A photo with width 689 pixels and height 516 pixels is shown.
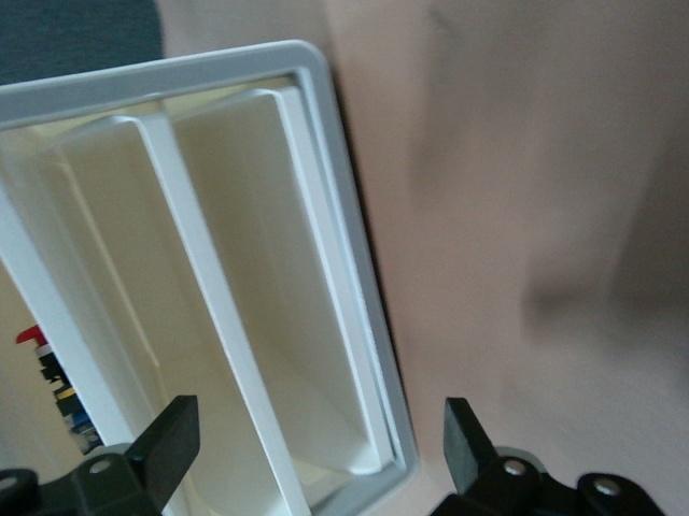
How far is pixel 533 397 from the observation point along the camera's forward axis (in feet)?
0.555

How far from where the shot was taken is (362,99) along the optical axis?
0.202 m

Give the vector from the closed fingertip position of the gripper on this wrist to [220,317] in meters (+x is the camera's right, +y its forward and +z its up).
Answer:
(-0.051, 0.035, 0.036)

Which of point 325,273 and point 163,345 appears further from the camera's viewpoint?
point 163,345

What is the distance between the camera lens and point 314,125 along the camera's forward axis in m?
0.212

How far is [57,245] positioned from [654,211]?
244 mm

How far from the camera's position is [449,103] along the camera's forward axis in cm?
15.5

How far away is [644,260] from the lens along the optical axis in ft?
0.372

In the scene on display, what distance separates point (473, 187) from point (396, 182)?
50 millimetres

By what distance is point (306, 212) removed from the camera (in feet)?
0.769

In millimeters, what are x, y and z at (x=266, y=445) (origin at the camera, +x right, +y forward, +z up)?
(-44, 223, -98)

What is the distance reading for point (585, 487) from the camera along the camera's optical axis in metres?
0.097

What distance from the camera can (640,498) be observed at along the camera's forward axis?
9.3cm

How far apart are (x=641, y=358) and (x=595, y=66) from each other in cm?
8.5

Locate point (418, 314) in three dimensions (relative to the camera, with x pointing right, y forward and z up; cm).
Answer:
(3.8, 22.4, -2.8)

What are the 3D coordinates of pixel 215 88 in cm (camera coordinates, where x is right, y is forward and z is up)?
(-5.9, 18.6, 7.8)

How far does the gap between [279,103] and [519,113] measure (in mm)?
120

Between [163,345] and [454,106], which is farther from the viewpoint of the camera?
[163,345]

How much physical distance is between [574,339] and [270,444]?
161 millimetres

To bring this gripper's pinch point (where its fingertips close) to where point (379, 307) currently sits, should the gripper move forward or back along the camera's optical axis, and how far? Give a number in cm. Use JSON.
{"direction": "forward", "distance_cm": 8.8}

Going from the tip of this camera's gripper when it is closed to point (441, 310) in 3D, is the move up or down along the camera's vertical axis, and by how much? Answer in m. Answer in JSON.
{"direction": "up", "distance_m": 0.039}

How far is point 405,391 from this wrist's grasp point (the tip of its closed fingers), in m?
0.119

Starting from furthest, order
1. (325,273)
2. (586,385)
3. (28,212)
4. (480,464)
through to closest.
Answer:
1. (325,273)
2. (28,212)
3. (586,385)
4. (480,464)

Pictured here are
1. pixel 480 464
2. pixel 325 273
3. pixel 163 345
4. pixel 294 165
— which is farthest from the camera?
pixel 163 345

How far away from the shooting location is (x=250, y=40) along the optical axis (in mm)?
290

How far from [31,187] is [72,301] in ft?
0.195

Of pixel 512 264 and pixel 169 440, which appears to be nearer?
pixel 169 440
